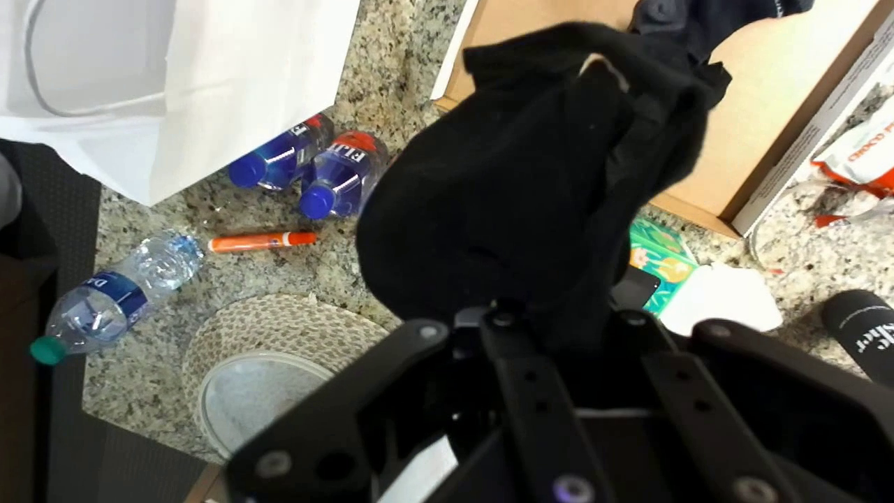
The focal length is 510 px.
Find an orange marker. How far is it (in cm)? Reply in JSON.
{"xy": [277, 239], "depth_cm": 58.4}
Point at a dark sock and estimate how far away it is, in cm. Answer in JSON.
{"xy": [696, 23], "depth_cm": 53.5}
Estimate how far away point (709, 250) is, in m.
0.663
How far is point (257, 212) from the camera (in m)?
0.590
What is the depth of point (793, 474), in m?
0.082
